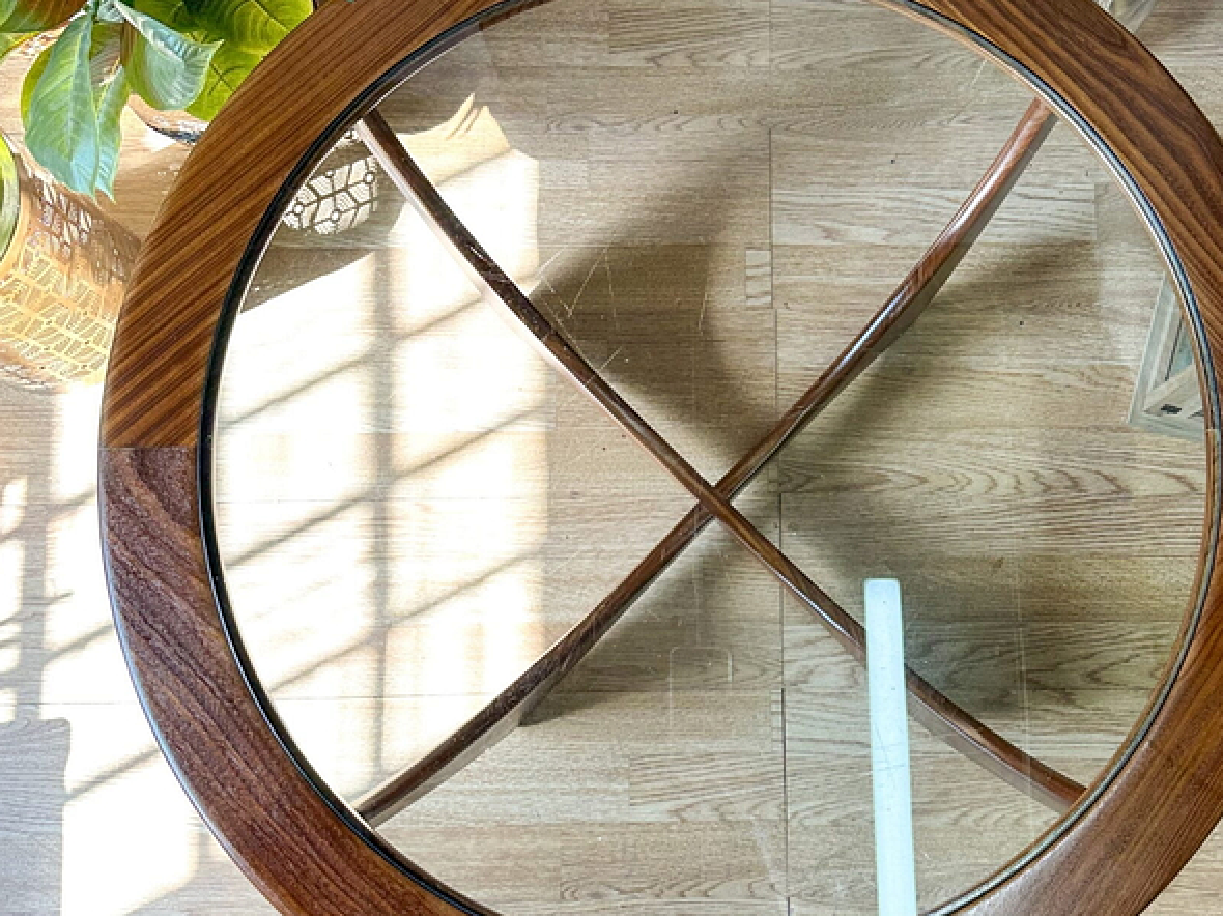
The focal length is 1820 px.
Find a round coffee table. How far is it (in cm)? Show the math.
Position in the image: (716, 479)
Edge pixels: (285, 910), (1147, 56)
Span in the image = sqrt((1147 - 285)**2 + (910 - 56)**2) = 1213 px
True span ~ 83.1 cm
Distance from the camera = focal length * true span / span in the image = 1820 * 83.1 / 1213 = 124.7 cm
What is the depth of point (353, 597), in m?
1.237
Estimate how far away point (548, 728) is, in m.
1.236
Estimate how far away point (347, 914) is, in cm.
116.4
